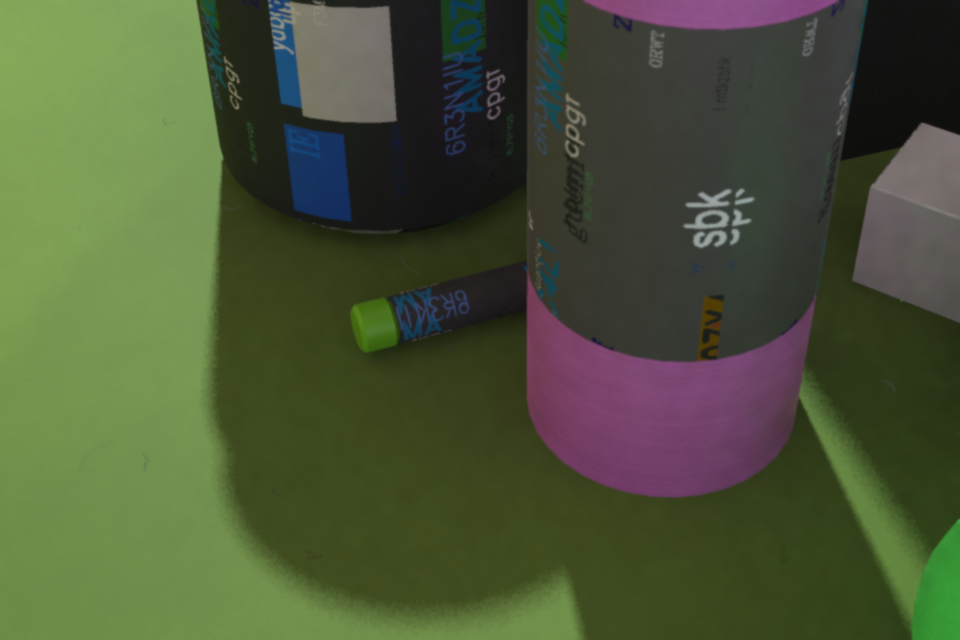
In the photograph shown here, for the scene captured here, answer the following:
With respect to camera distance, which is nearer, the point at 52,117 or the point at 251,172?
the point at 251,172

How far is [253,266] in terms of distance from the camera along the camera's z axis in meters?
0.389

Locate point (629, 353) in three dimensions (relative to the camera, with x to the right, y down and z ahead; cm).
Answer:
(2.9, 0.6, 30.6)

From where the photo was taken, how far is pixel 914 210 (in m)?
0.357

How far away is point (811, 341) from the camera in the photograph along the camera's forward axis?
366 millimetres

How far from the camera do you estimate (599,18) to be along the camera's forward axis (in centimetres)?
26.0

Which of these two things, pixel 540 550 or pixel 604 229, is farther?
pixel 540 550

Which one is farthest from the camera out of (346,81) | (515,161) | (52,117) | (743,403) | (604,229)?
(52,117)

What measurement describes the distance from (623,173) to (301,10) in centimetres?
10.4

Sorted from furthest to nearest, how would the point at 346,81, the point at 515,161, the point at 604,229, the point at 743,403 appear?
the point at 515,161, the point at 346,81, the point at 743,403, the point at 604,229

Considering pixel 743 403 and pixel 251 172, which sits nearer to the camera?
pixel 743 403

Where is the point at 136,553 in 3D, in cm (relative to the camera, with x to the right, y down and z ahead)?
(-7.0, 4.8, 32.4)

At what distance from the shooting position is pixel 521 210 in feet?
1.321

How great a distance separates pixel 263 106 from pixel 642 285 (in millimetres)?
122

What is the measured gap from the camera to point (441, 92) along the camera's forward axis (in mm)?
364

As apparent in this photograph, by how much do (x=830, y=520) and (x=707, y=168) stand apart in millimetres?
93

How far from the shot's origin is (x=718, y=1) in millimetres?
250

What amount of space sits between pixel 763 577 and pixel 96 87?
0.240 m

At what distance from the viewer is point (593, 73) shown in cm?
26.8

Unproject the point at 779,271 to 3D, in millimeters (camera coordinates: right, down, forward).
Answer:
(56, -9, 296)

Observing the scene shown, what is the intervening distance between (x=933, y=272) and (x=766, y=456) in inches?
2.60

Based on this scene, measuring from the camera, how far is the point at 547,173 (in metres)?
0.294

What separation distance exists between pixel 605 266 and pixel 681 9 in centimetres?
5.9
